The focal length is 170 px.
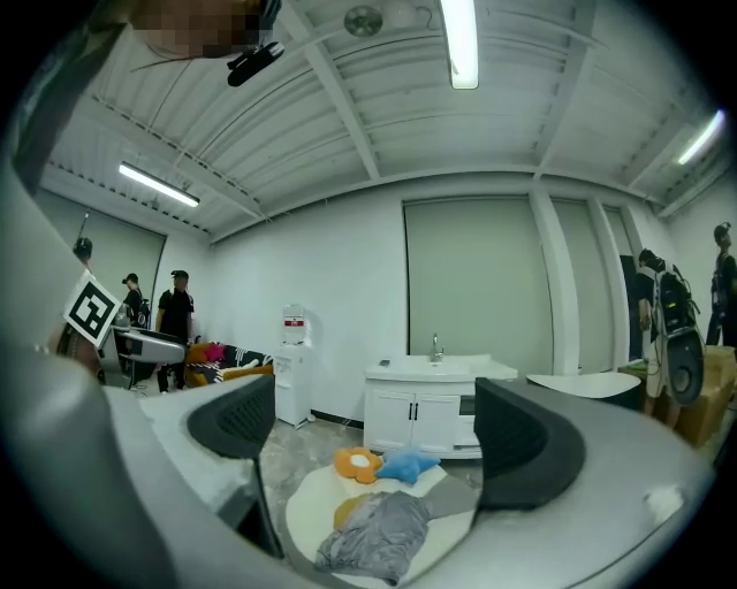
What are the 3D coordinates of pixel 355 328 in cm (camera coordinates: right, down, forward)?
(-14.7, 32.1, 170.4)

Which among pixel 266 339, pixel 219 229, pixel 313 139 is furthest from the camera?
pixel 219 229

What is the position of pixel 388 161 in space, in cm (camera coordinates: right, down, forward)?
(20.1, -146.4, 161.0)

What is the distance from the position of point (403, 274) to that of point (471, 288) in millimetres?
680

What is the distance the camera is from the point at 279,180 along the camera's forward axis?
1793 millimetres

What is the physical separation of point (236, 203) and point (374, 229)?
1.905 m

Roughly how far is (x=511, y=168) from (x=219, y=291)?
456.0 cm

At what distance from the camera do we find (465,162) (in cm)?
139.9

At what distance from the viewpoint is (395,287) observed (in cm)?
166.3

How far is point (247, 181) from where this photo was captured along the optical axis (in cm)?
171.3

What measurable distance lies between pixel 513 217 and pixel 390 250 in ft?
4.683

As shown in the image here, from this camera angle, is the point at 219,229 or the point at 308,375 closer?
the point at 308,375

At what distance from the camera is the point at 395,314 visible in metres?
1.621

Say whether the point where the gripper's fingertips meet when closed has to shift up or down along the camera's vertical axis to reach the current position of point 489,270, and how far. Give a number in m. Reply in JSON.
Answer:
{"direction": "up", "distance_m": 0.303}

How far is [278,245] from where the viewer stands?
2214 mm

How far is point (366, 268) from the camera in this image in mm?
1771

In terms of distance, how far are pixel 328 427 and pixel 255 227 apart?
10.017ft

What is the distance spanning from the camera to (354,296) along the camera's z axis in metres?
1.760

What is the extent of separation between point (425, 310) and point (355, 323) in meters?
0.704

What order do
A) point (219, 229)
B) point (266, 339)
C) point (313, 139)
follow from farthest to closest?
1. point (219, 229)
2. point (266, 339)
3. point (313, 139)

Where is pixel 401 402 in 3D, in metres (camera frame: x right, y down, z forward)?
(0.204, 0.693, 1.027)

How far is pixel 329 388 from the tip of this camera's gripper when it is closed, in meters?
1.863

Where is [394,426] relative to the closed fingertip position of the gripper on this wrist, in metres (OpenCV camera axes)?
(0.171, 0.829, 0.907)

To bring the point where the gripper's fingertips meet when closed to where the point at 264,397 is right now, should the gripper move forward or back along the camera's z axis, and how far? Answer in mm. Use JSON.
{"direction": "back", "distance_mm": 38}

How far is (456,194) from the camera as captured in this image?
1.688m
